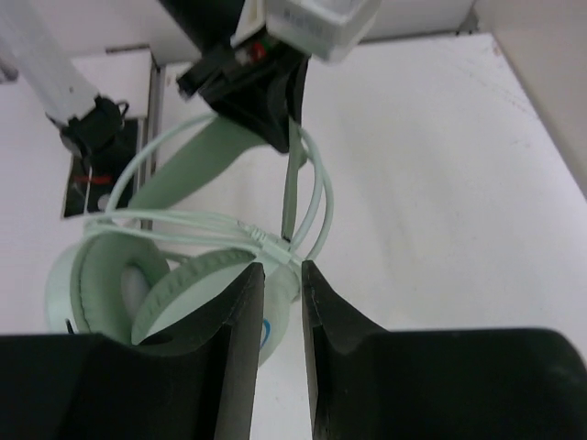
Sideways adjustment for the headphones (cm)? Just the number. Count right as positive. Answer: -11.2
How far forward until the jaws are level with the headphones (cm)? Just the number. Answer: 3.7
